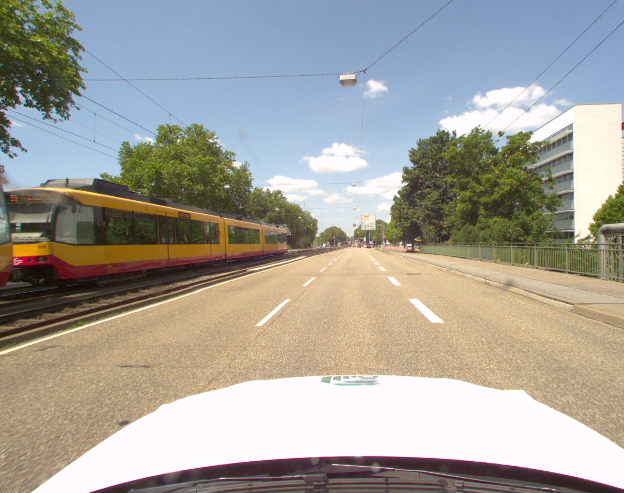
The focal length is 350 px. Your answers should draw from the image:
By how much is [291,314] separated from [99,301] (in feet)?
22.5

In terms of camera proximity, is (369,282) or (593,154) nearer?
(369,282)

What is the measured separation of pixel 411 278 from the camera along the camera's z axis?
1465cm

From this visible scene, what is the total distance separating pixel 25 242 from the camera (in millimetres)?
10432

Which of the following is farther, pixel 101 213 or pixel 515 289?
pixel 101 213

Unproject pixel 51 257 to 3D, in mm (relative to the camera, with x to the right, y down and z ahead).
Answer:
(-8381, 344, 12394)

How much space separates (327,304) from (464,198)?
3059 cm

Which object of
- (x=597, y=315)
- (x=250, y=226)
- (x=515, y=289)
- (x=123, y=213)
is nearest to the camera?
(x=597, y=315)

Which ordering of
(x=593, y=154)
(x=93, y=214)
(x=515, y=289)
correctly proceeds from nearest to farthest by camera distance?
(x=515, y=289) < (x=93, y=214) < (x=593, y=154)

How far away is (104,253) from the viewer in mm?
13381

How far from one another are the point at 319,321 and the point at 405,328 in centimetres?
172

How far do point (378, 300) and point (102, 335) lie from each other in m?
5.95

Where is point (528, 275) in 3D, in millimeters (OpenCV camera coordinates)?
(8192, 1091, 12627)

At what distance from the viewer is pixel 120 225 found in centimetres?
1411

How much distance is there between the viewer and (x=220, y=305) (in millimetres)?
8969

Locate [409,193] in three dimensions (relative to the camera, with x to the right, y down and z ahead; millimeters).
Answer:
(12975, -6807, 45021)

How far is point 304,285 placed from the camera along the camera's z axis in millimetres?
13004

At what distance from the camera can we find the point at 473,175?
115 feet

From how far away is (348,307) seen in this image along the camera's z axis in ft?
27.2

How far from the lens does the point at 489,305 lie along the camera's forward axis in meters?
8.07

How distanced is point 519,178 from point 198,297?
30543mm

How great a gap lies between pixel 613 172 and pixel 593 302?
2609 inches

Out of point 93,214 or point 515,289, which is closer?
point 515,289
